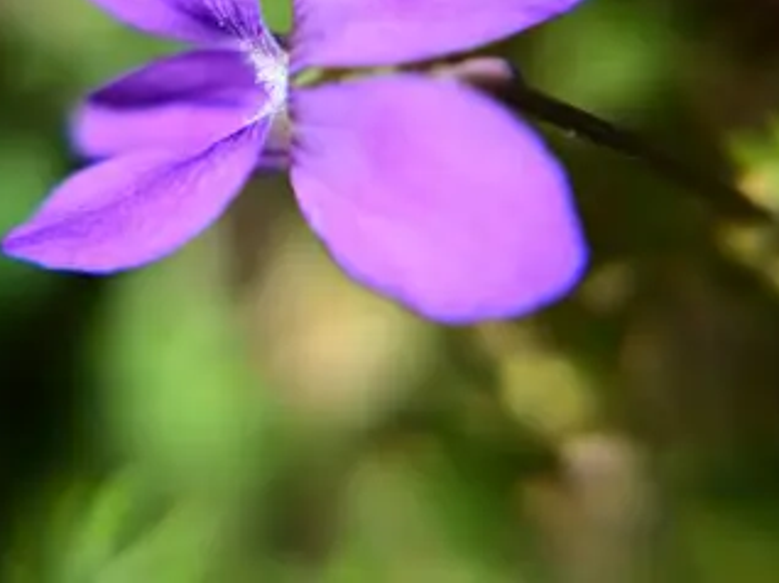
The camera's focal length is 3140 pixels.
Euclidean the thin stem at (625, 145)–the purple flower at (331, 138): 1.2cm
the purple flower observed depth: 10.9cm
